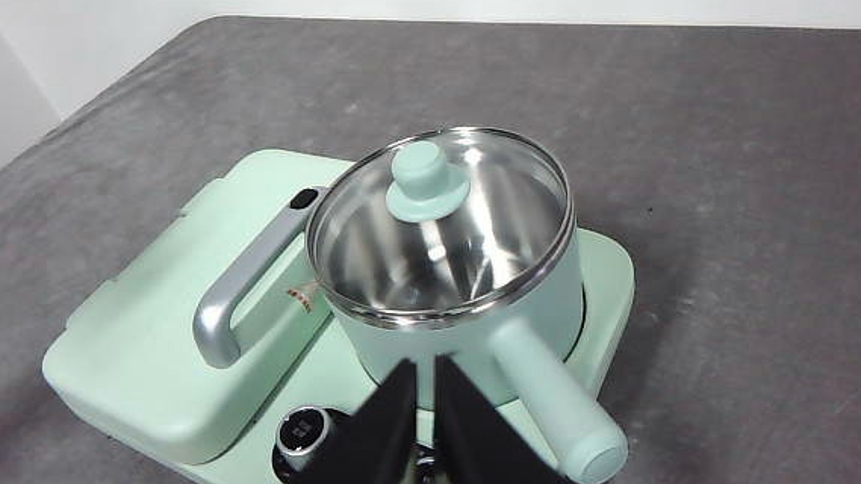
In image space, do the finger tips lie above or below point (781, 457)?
above

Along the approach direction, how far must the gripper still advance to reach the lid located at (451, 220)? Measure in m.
about 0.243 m

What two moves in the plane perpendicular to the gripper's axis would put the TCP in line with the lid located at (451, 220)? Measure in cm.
1.6 cm right and 6.4 cm down

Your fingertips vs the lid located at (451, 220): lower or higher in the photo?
lower

